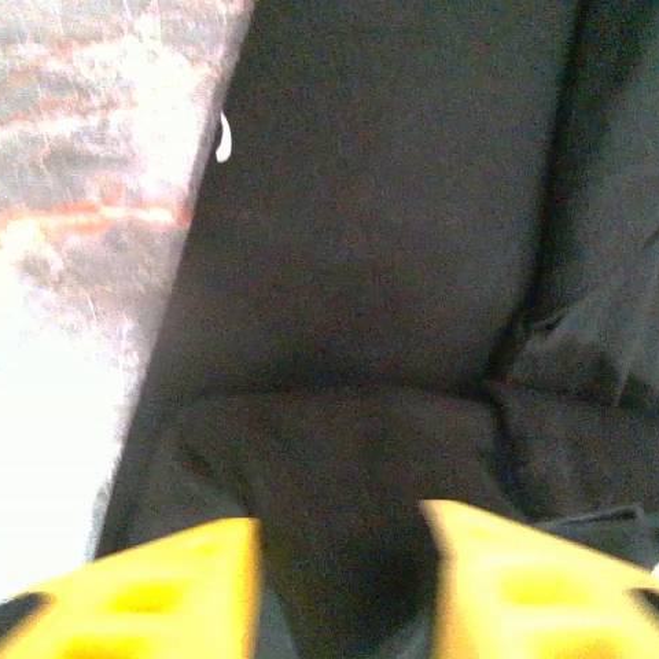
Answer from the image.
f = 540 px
Prompt: Across and up/down, how far is the black cloth seen at (475, 280) from where the TCP is pointing?
Response: Move 3.8 centimeters right and 1.9 centimeters up to align with the black cloth seen at (475, 280).

Prompt: how much further does the gripper need to advance to be level with the black cloth seen at (475, 280)
Response: Around 7.2 centimeters to go.

